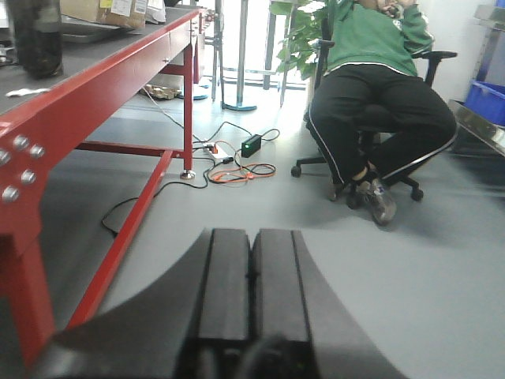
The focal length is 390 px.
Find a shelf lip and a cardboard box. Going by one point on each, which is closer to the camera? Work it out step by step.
Shelf lip: at (488, 132), depth ≈ 193.4 cm
Cardboard box: at (127, 13), depth ≈ 103.2 cm
Comparison: 103.2 < 193.4
Closer to the camera: cardboard box
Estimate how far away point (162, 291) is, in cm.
8.6
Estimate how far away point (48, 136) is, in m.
0.54
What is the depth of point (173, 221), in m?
1.61
